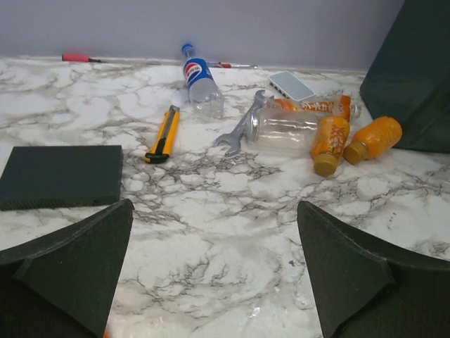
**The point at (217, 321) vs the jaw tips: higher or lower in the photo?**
Lower.

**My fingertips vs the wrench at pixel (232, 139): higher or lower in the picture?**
Lower.

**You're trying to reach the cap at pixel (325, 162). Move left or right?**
Right.

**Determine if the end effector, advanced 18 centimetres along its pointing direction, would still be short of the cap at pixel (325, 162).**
Yes.

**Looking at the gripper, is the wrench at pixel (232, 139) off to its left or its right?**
Right.

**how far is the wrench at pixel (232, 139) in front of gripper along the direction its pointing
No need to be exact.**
31 centimetres.

